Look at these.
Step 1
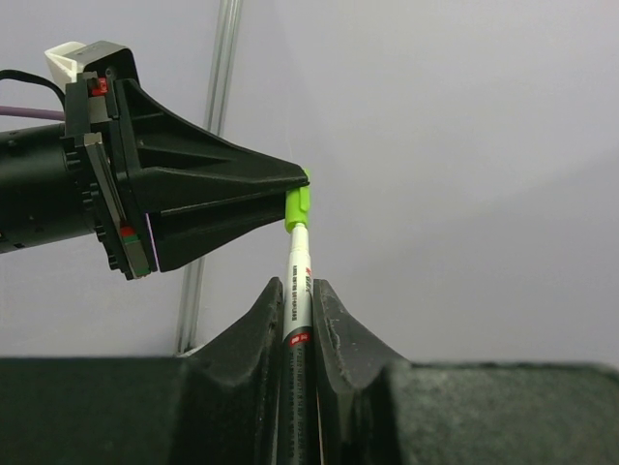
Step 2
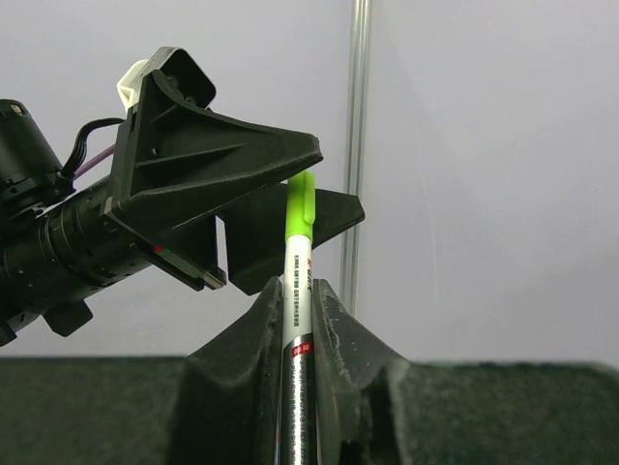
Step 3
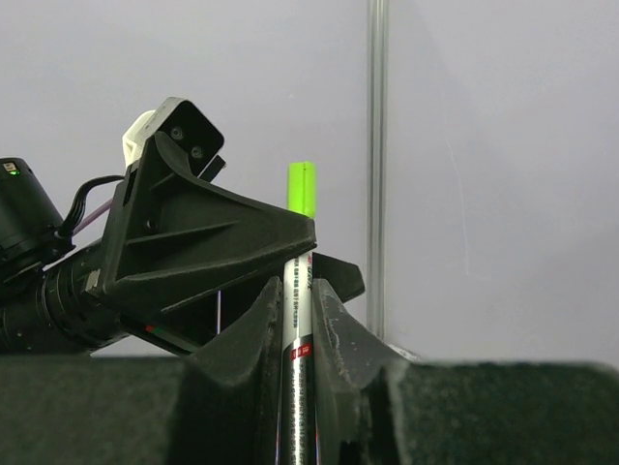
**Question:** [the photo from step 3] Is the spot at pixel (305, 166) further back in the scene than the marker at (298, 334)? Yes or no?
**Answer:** yes

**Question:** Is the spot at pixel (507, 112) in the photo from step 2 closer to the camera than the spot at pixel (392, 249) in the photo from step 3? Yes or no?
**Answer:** yes

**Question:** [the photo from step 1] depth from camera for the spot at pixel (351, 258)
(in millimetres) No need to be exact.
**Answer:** around 780 mm

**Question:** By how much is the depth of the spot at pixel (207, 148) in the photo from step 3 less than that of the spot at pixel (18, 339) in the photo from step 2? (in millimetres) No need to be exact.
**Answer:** 328 mm

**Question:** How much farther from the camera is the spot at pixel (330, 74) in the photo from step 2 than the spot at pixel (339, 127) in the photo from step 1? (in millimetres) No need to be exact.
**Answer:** 169 mm

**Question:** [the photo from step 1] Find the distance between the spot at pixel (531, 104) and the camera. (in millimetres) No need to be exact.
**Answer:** around 631 mm

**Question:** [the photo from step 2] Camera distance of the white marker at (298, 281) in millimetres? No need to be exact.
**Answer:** around 139 mm

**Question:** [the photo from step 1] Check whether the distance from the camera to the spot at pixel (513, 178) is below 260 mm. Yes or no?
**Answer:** no

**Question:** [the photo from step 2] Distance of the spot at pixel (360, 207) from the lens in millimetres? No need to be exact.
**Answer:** around 199 mm

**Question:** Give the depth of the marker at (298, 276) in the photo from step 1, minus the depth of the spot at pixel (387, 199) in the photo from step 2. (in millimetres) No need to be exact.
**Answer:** -772 mm

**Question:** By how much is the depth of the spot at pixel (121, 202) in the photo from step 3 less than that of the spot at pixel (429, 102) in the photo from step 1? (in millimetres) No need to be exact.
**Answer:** 493 mm

